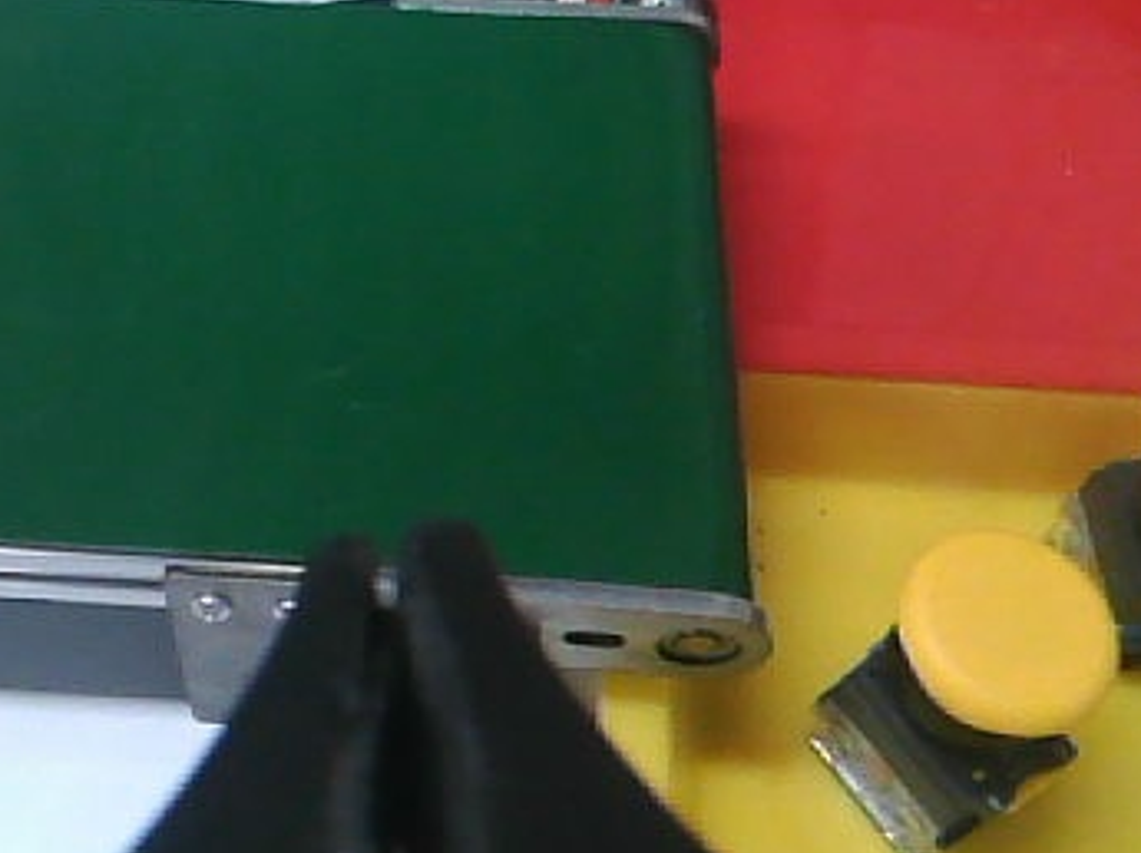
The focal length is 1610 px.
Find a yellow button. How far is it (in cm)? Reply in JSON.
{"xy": [1003, 626], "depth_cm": 29.2}
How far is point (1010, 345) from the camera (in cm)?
38.4
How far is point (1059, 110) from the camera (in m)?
0.47
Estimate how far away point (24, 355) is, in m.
0.34
